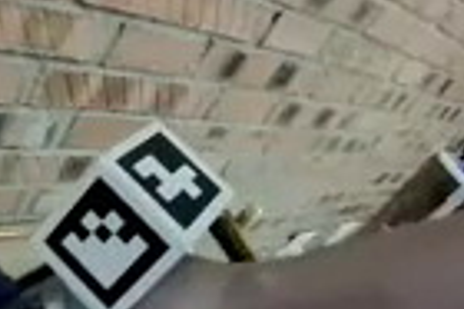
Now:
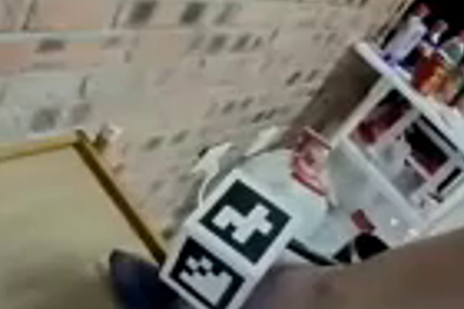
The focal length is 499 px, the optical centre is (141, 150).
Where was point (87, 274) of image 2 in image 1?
out of view
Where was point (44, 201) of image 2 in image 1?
hidden
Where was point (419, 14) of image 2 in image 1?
out of view
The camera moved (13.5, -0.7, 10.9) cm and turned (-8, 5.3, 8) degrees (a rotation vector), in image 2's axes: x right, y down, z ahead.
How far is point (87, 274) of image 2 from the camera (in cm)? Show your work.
Same point in image 1: out of view, so can't triangulate
Depth by eye ≈ 50.1 cm
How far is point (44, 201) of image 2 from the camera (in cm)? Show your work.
Same point in image 1: hidden, so can't triangulate
Depth by eye ≈ 54.0 cm
